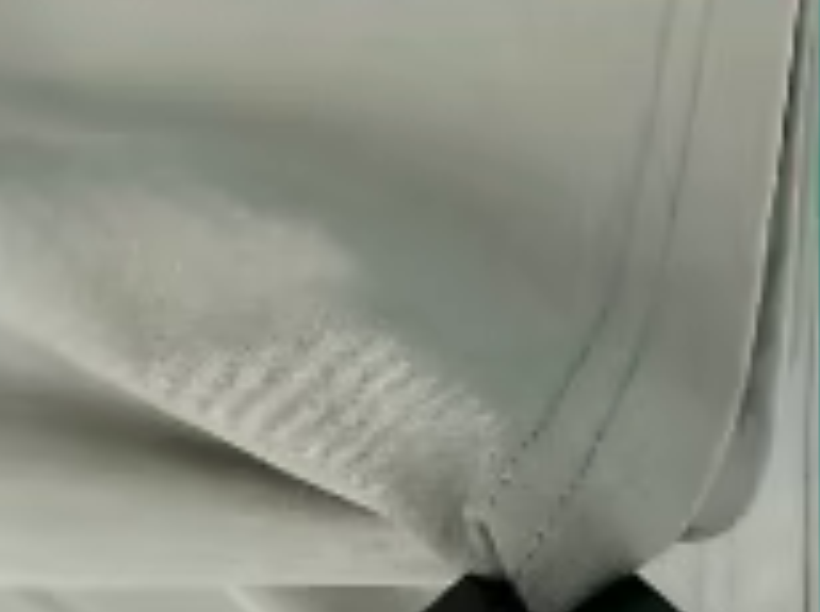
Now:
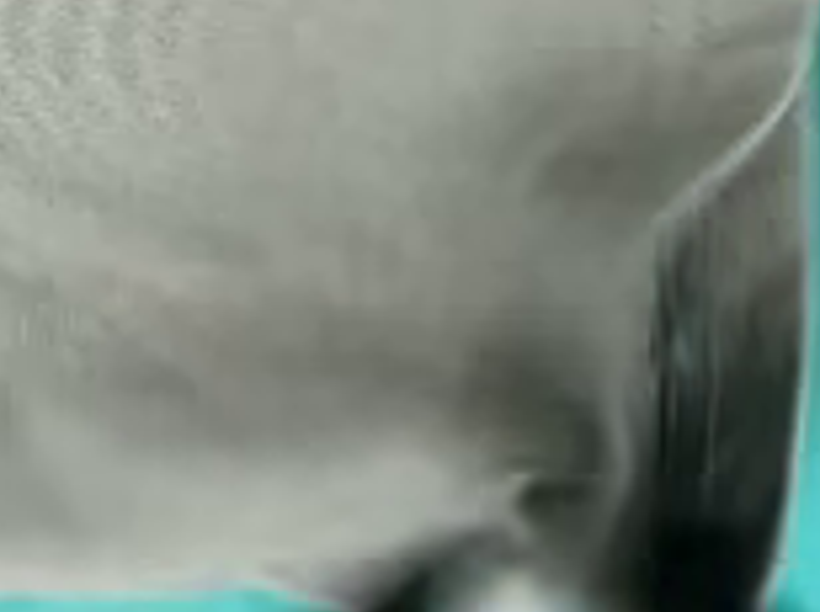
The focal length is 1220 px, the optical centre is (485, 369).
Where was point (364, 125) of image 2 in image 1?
out of view
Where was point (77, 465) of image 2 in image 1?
out of view
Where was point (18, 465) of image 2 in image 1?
out of view
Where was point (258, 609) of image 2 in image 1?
out of view
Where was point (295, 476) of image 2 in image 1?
out of view
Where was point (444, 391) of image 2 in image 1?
out of view
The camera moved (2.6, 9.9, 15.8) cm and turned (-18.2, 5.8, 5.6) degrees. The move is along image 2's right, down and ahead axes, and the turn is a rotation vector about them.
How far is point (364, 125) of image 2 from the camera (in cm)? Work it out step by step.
In image 1: out of view, so can't triangulate
Depth by eye ≈ 16.7 cm
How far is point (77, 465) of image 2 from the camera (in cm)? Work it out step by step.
In image 1: out of view, so can't triangulate
Depth by eye ≈ 21.0 cm
